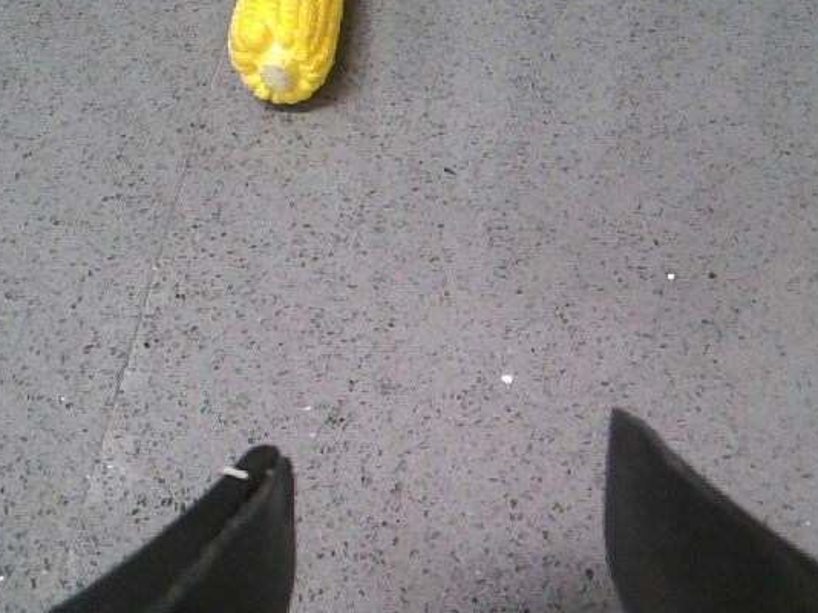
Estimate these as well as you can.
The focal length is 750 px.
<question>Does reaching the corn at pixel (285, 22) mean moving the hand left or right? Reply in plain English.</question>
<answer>With the gripper as reference, the corn at pixel (285, 22) sits to the left.</answer>
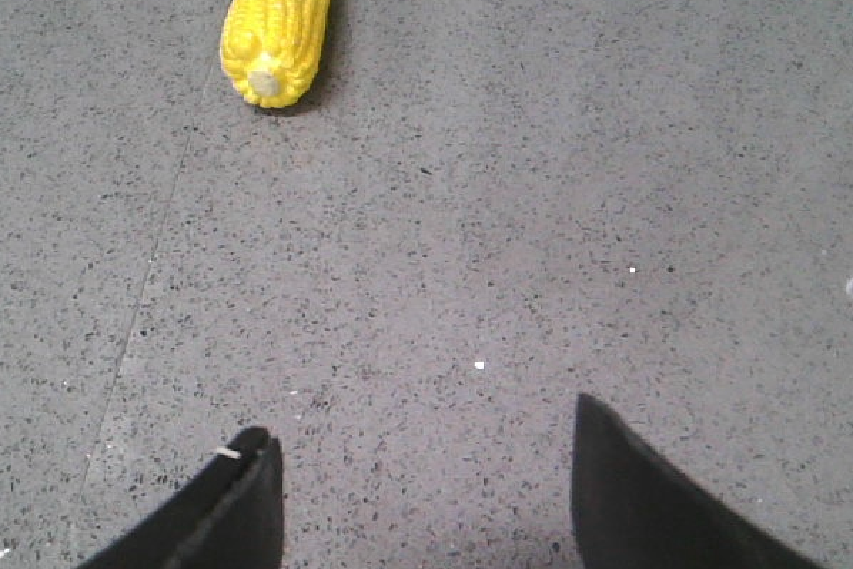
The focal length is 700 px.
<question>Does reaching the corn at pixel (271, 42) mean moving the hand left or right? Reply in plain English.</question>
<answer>With the gripper as reference, the corn at pixel (271, 42) sits to the left.</answer>
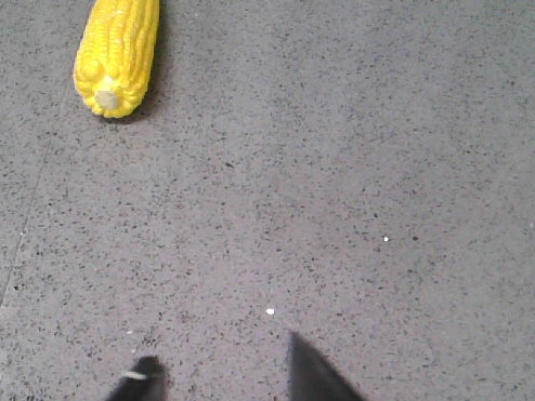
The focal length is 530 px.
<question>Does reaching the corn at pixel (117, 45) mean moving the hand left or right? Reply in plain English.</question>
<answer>With the gripper as reference, the corn at pixel (117, 45) sits to the left.</answer>
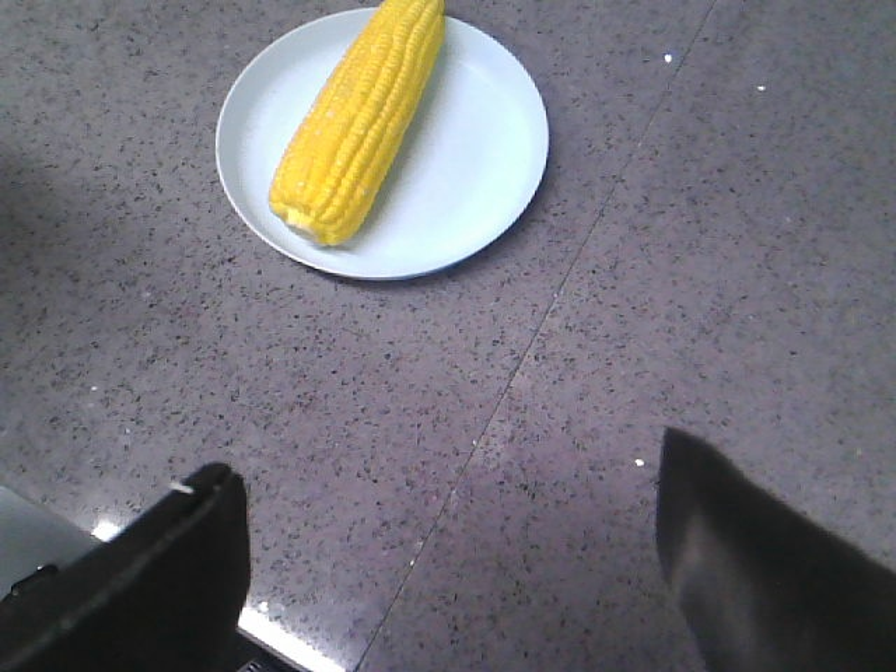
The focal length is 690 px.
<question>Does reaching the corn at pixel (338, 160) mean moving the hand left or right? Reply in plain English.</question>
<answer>With the gripper as reference, the corn at pixel (338, 160) sits to the left.</answer>
